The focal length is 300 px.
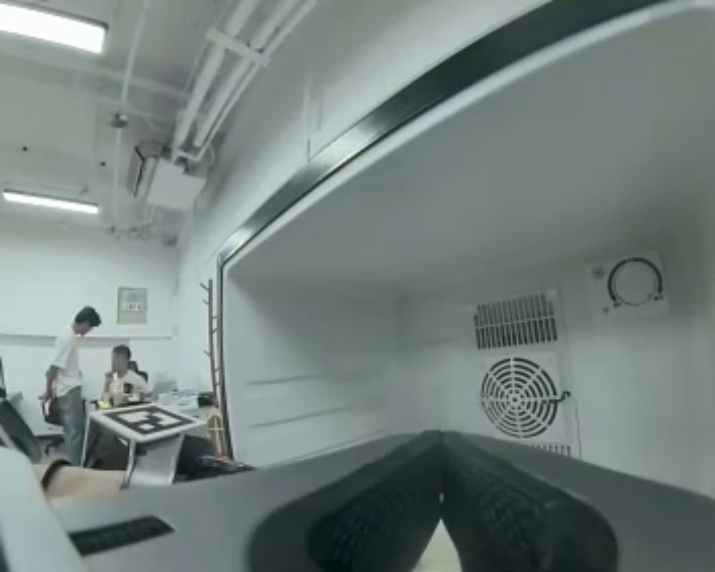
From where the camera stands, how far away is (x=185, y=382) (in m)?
3.81

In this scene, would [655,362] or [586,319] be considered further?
[586,319]

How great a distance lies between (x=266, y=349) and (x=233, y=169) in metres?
2.89

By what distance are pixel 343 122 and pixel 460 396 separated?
4.812ft

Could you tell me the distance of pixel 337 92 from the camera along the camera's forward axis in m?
1.54

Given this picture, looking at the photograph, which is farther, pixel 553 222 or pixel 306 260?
pixel 306 260

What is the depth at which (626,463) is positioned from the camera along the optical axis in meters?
0.17

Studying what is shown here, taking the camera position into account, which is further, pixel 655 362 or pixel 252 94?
pixel 252 94

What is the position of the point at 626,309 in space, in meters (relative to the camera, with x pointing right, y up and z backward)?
(0.214, -0.020, -0.184)

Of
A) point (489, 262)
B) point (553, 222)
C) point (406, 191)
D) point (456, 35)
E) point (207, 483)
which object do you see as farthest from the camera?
point (456, 35)

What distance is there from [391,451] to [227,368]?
223mm

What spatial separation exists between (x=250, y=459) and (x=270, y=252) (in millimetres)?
188

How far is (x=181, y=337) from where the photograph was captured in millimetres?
4153

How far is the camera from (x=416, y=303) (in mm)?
371

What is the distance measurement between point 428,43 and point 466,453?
1.44 m

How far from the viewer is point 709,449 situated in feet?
0.38

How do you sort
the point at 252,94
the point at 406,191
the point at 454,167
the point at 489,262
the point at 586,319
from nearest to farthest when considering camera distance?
the point at 454,167 → the point at 406,191 → the point at 586,319 → the point at 489,262 → the point at 252,94

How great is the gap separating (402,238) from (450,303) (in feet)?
0.49

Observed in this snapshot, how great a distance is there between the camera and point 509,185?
133 millimetres

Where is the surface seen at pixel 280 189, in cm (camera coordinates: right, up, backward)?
(-5.2, 6.2, -20.1)

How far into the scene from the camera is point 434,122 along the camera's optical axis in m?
0.10

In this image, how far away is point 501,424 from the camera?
26.2cm

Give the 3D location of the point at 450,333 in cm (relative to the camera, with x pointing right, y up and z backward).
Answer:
(10.2, -5.4, -32.8)
